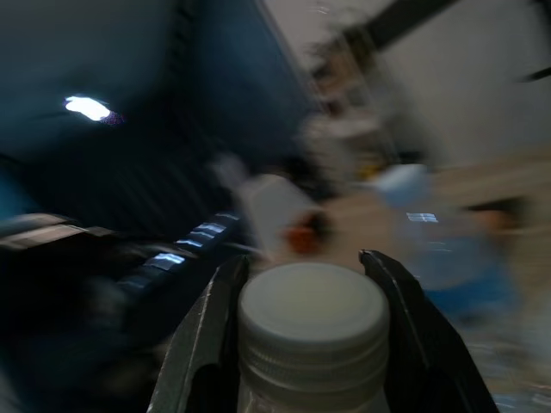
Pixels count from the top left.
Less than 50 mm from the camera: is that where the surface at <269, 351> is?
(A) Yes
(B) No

(B)

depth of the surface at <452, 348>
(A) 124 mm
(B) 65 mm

(B)

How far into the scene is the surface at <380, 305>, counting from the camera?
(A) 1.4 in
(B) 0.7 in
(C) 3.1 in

(C)

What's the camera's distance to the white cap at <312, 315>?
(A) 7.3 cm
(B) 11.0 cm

(A)

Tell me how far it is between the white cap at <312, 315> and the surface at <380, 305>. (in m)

0.017 m

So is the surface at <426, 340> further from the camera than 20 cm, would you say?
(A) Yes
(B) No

(B)

